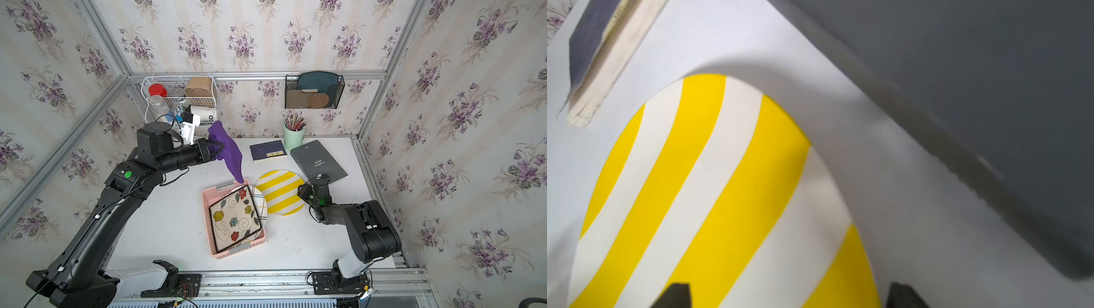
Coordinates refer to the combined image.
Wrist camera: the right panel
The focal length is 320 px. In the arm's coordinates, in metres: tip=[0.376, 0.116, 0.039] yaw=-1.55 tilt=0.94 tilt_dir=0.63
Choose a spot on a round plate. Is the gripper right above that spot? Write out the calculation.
Round plate: pixel (719, 222)
Spot straight below the gripper: (826, 287)
Error right in the picture ≈ -0.063 m
Error up in the picture ≈ 0.019 m
Picture right, in the arm's axes = (cos(yaw), sin(yaw)) = (cos(-1.55), sin(-1.55)) = (0.021, -1.000)
Picture up, in the arm's axes = (-sin(yaw), cos(yaw)) = (1.000, 0.021)
Move = error right · picture right + error up · picture up = -0.063 · (0.021, -1.000) + 0.019 · (1.000, 0.021) = (0.018, 0.063) m
Goal = tip + move = (0.376, 0.116) + (0.018, 0.063) = (0.394, 0.179) m
Length of the move = √(0.018² + 0.063²) = 0.066 m
Lined up (within 0.02 m)? 0.066 ≥ 0.02, so no
